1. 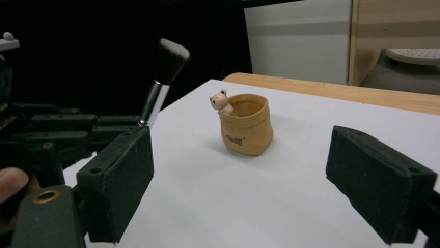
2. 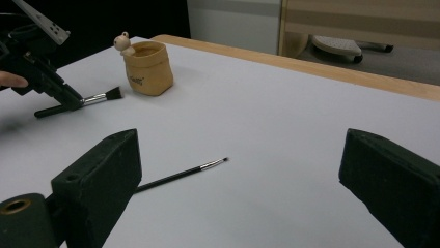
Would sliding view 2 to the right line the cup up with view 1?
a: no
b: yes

b: yes

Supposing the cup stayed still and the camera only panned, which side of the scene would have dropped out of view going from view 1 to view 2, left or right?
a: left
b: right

a: left

